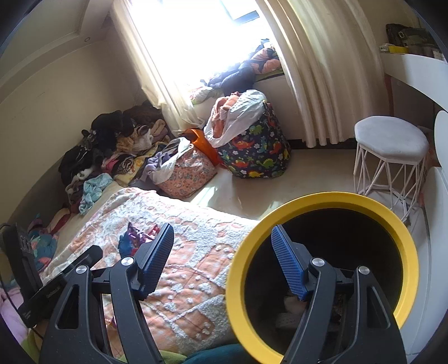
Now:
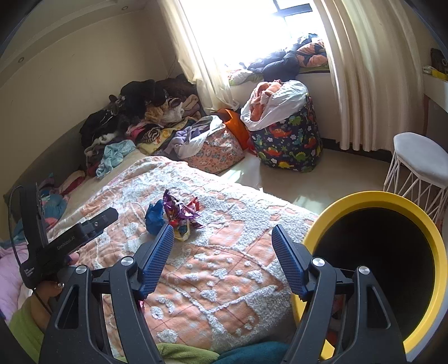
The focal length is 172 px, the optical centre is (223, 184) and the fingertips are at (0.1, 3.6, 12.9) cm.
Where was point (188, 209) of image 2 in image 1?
[148, 237]
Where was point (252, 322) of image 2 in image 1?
[209, 327]
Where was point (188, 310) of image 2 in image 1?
[156, 320]
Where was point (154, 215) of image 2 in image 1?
[124, 244]
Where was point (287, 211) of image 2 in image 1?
[234, 226]
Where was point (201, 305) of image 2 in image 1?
[165, 315]
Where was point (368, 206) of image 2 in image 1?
[319, 208]
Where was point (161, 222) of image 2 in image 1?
[131, 250]
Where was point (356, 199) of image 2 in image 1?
[306, 202]
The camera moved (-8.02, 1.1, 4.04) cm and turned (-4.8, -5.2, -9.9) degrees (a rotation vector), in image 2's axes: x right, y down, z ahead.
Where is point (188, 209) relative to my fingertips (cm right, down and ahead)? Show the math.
Match in image 1: (148, 237)
Lens distortion: too large to triangulate
Estimated depth ≈ 31.6 cm
Right of the camera ≈ -6.5 cm
Down from the camera ≈ 4.8 cm
Offset = (right, down, depth) − fingertips = (-6.5, 4.8, 31.6) − (0.1, 3.6, 12.9) = (-6.6, 1.2, 18.7) cm
Between the fingers? no
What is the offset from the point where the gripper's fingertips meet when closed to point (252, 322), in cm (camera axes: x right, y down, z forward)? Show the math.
Match in image 1: (209, 327)
Lens distortion: too large to triangulate
Estimated depth ≈ 17.6 cm
Right of the camera ≈ 4.1 cm
Down from the camera ≈ 18.9 cm
Offset = (right, down, depth) − fingertips = (4.1, 18.9, 17.6) − (0.1, 3.6, 12.9) = (4.0, 15.3, 4.7) cm
Between the fingers? no
